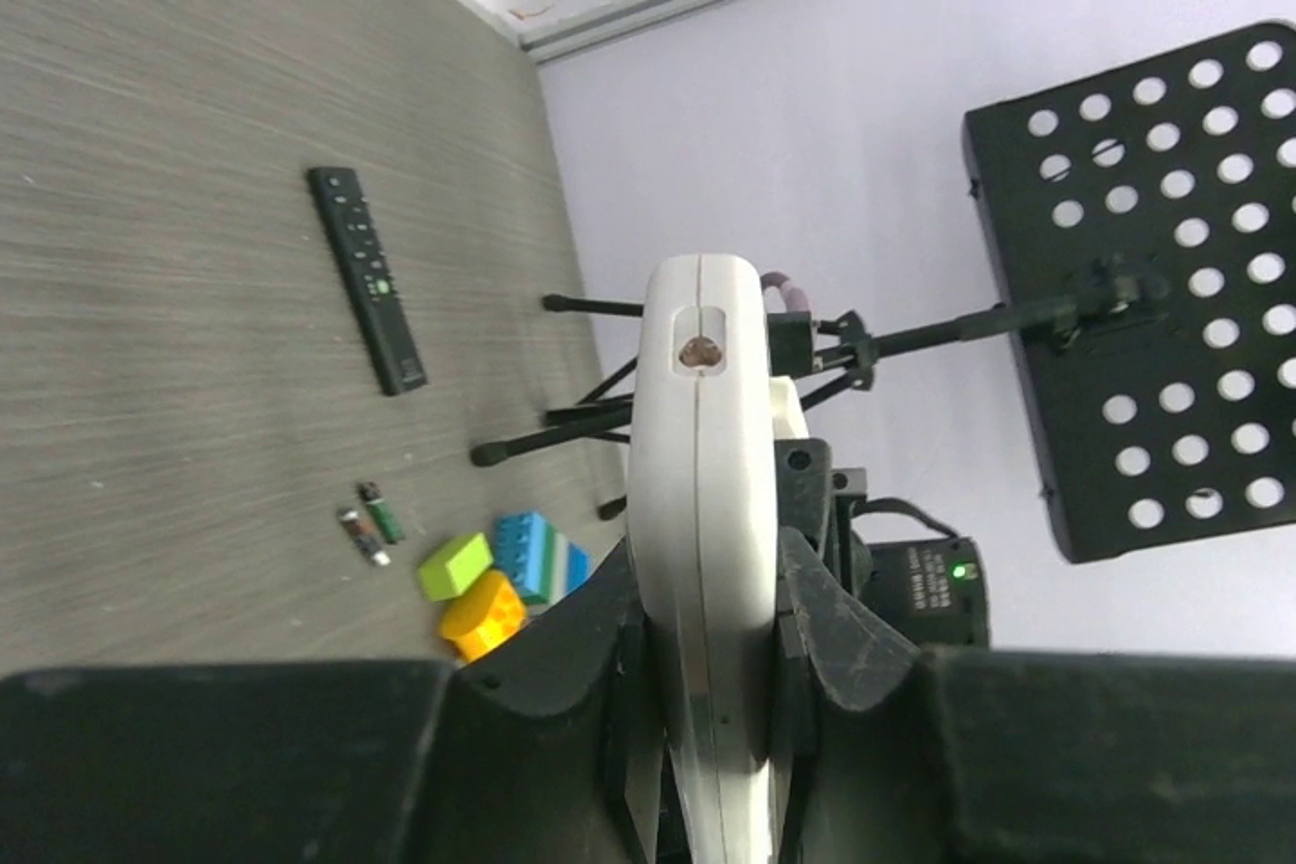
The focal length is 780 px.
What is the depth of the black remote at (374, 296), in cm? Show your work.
True size ≈ 14.9 cm
Endpoints: (329, 168), (408, 390)
Size in pixels = √((408 − 329)² + (390 − 168)²) = 236 px
Distance from the camera = focal length × true size / size in pixels = 780 × 14.9 / 236 = 49.2 cm
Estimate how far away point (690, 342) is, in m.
0.094
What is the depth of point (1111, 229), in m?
0.646
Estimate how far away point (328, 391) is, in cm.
47.2
